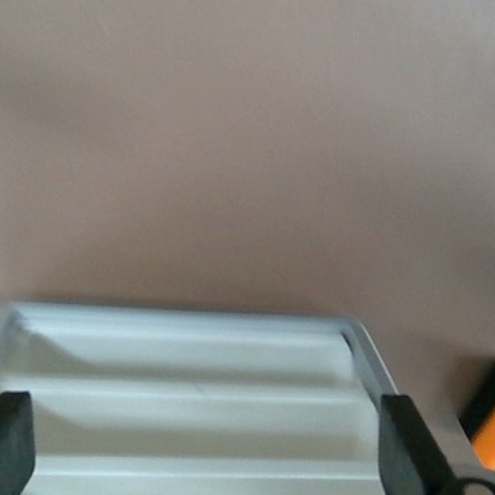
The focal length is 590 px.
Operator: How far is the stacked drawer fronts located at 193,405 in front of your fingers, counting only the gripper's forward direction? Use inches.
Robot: Something like 9.0 in.
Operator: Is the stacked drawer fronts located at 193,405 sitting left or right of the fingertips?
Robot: Pretty sure it's left.
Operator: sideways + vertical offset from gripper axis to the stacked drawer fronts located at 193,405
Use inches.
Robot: It's 0.9 in left and 3.7 in down.
